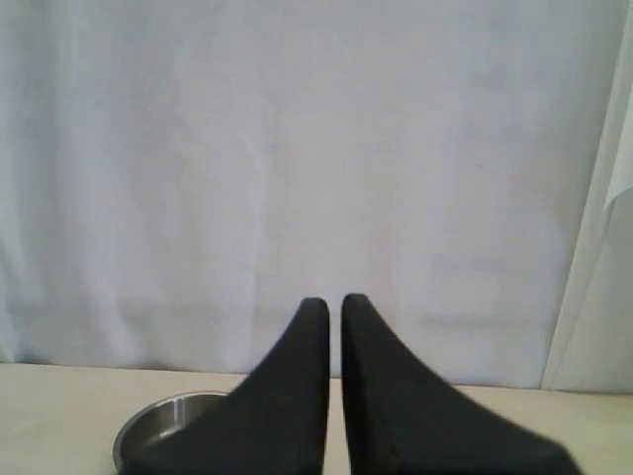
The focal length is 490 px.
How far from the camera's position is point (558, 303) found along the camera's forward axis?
2.434 ft

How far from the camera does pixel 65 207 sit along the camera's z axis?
0.755 metres

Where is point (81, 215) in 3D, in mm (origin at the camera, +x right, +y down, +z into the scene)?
(-361, -4, 757)

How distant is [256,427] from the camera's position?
63 mm

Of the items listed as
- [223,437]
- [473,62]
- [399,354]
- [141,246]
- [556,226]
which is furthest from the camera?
[141,246]

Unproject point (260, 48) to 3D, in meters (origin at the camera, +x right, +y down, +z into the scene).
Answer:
(-0.075, -0.230, 0.669)

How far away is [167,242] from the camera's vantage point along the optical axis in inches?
30.01

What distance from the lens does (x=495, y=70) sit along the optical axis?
658mm

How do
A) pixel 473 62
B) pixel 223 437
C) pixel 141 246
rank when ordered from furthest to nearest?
pixel 141 246, pixel 473 62, pixel 223 437

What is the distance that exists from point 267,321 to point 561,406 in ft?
1.521

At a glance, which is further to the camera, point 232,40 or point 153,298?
point 153,298

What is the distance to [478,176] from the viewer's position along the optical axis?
0.699 meters

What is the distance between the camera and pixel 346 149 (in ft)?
2.300

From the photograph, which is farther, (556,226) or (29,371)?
(29,371)

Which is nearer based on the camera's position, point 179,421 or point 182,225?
point 179,421

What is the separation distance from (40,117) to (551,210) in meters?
0.753

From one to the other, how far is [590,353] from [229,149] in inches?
24.77

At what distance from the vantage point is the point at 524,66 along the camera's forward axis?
0.654 metres

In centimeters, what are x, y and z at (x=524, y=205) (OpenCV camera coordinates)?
(30.1, -1.8, 70.7)

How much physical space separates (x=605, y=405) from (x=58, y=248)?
87.6 cm

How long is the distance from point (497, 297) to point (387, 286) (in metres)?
0.166

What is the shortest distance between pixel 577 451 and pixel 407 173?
0.428 meters

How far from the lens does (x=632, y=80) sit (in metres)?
0.637
